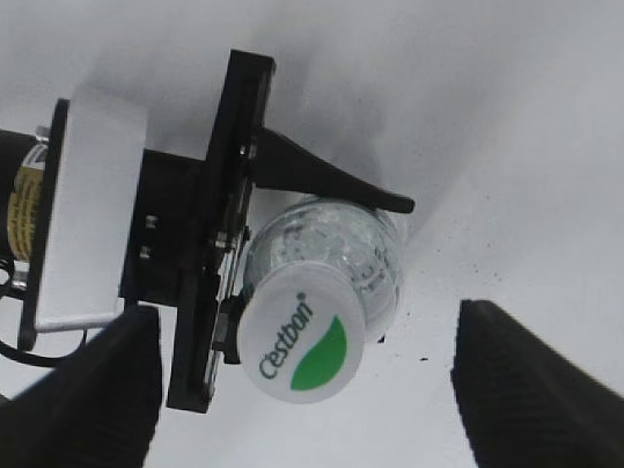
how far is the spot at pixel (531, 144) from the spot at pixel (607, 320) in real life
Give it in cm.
about 9.9 centimeters
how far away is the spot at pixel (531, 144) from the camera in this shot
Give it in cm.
about 28.8 centimeters
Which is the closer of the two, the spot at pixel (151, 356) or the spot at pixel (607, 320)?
the spot at pixel (151, 356)
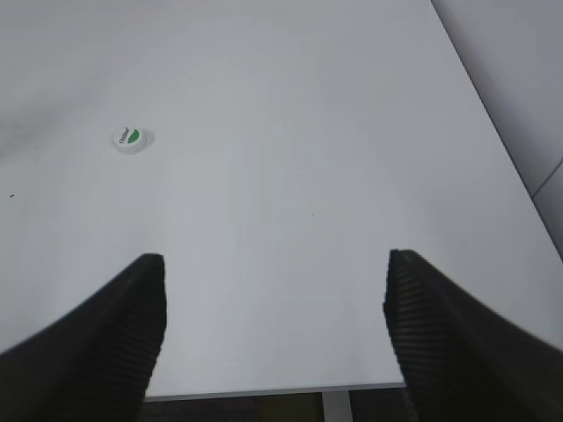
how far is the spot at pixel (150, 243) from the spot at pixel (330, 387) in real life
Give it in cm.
about 19.2 centimeters
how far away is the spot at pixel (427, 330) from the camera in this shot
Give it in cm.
about 9.4 centimeters
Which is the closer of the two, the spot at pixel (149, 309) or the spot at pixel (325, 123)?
the spot at pixel (149, 309)
